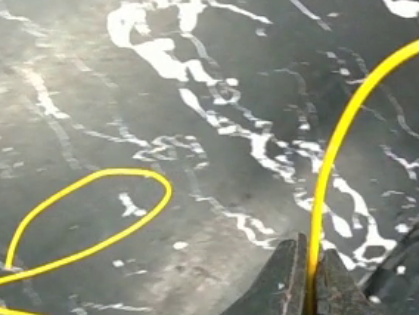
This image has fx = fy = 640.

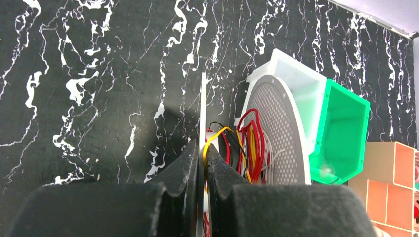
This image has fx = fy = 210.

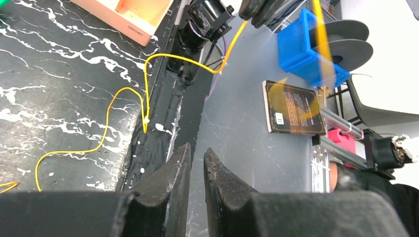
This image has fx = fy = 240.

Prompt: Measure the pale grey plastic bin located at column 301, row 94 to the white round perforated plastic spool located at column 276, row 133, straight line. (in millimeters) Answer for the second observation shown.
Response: 295

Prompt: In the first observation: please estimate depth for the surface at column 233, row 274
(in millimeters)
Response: 371

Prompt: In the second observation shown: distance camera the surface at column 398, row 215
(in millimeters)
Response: 429

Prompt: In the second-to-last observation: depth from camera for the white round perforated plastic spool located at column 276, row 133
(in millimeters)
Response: 164

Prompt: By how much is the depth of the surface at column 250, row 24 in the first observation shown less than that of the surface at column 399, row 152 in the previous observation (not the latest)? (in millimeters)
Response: 70

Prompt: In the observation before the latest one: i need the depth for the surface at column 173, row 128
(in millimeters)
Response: 356

